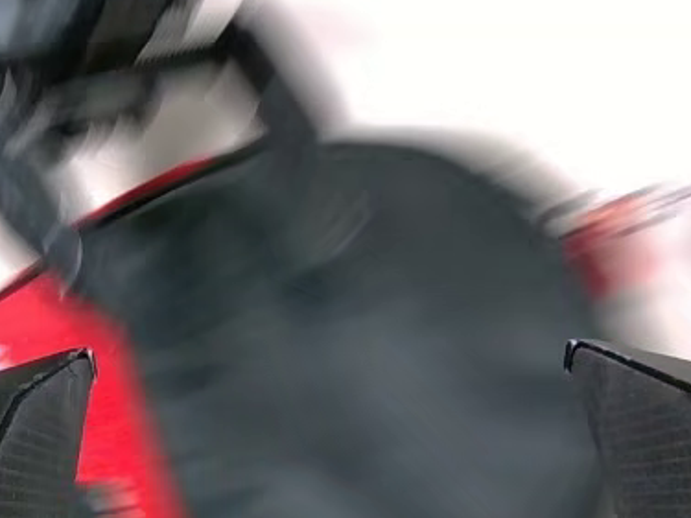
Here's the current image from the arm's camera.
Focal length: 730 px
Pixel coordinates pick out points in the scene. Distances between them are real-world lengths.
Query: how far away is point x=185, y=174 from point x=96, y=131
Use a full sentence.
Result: distance from point x=96, y=131 to point x=185, y=174 is roughly 0.033 meters
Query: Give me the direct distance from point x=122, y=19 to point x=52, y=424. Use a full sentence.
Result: A string stretched from point x=122, y=19 to point x=52, y=424 would measure 0.139 meters.
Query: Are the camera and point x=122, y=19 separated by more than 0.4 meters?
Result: No
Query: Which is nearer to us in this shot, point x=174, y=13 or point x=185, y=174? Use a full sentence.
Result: Between point x=174, y=13 and point x=185, y=174, the one more in the foreground is point x=174, y=13.
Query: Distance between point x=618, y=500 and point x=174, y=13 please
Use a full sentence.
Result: Point x=618, y=500 and point x=174, y=13 are 0.164 meters apart.
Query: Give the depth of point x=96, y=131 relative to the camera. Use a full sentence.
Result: The camera is separated from point x=96, y=131 by 0.220 meters.
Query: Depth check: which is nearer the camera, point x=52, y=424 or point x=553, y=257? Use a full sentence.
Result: When point x=52, y=424 and point x=553, y=257 are compared by distance to the camera, the closer is point x=52, y=424.
